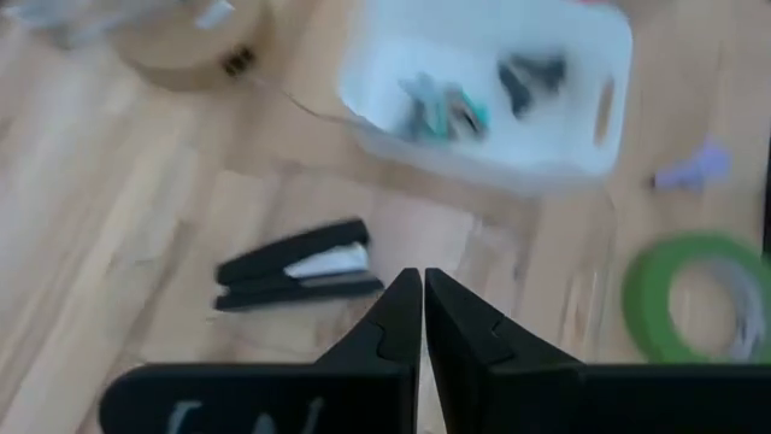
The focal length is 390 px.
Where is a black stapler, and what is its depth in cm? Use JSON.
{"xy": [311, 265], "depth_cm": 30.0}
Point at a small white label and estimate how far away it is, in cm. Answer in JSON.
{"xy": [205, 18], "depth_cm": 33.6}
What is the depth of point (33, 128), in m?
0.34
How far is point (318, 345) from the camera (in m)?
0.31
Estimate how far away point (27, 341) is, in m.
0.30
